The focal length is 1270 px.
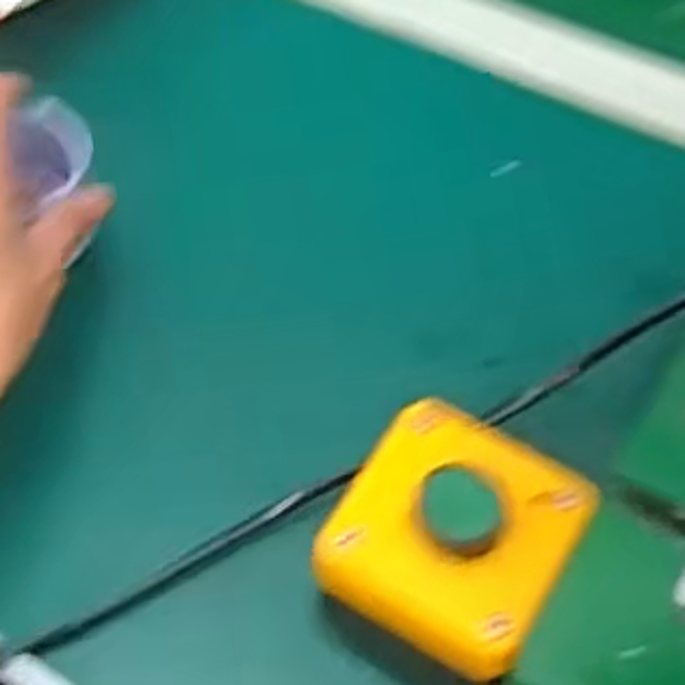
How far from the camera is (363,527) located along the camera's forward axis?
41.7 cm

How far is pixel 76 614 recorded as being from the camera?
18.17 inches

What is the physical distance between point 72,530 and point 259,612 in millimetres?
82

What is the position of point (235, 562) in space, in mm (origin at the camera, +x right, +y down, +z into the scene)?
(-40, 80, 469)

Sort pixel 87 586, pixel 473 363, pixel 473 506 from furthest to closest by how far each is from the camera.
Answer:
1. pixel 473 363
2. pixel 87 586
3. pixel 473 506

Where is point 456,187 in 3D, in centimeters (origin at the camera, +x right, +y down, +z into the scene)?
(4.9, -6.8, 55.9)

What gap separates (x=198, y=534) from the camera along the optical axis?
485 mm

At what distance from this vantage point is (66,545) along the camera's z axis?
0.482 meters

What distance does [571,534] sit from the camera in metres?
0.427

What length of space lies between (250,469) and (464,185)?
0.521ft

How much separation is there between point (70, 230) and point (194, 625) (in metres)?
0.154

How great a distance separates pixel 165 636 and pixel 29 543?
66 mm

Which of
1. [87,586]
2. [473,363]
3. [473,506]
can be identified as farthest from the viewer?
[473,363]

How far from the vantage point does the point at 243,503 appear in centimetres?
49.3

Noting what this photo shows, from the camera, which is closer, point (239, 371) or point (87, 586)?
point (87, 586)

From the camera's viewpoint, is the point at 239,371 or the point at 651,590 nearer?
the point at 651,590

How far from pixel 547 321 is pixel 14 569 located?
0.230 m

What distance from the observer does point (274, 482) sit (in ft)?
1.634

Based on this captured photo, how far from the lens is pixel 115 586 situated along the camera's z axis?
471mm

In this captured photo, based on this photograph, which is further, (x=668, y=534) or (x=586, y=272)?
(x=586, y=272)

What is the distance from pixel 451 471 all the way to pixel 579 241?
0.160 m

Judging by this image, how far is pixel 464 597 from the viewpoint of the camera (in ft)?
1.351

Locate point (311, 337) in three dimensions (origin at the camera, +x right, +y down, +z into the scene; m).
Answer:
(-0.013, -0.002, 0.535)
